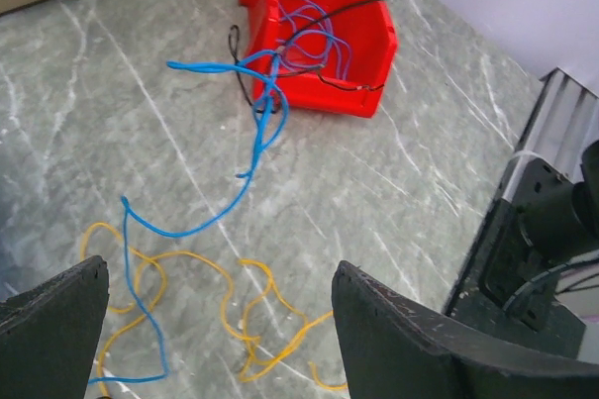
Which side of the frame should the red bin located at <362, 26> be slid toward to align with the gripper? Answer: left
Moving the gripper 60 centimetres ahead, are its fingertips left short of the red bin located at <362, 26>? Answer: No
